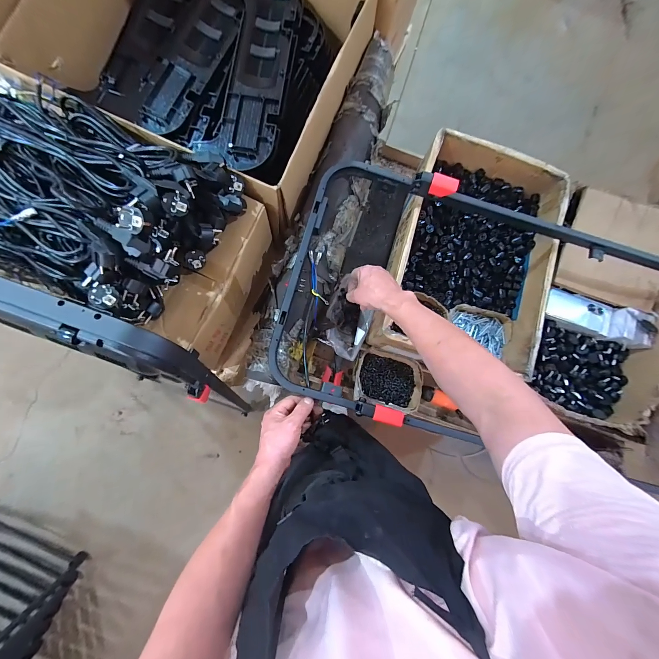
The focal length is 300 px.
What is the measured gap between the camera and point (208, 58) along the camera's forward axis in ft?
2.214

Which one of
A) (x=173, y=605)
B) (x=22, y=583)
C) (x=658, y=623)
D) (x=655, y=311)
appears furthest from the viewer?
(x=22, y=583)

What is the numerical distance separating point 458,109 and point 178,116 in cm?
176.7

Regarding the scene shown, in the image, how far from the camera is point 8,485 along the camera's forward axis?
1248mm

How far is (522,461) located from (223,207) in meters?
0.547

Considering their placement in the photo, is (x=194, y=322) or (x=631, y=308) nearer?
(x=194, y=322)

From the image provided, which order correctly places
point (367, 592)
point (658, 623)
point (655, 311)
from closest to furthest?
1. point (658, 623)
2. point (367, 592)
3. point (655, 311)

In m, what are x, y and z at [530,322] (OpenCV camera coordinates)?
(0.465, -0.016, 0.693)

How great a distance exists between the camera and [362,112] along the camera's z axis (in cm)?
69.0

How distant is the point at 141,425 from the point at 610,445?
5.660ft

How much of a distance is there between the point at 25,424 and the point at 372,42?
186.1 centimetres

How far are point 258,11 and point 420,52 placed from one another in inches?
62.48

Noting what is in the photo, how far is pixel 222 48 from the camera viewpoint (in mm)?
684

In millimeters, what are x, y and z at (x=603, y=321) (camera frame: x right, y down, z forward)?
(724, -20, 795)

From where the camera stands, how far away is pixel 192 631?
0.332 metres

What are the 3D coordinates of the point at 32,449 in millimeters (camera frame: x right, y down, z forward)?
(-1268, 510, 1281)

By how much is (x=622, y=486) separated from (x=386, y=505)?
225mm

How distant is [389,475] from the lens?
1.678 feet

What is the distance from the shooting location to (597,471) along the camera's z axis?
0.258 meters

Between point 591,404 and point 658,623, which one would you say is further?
point 591,404

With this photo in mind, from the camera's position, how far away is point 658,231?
31.26 inches

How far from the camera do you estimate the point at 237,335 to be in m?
0.788
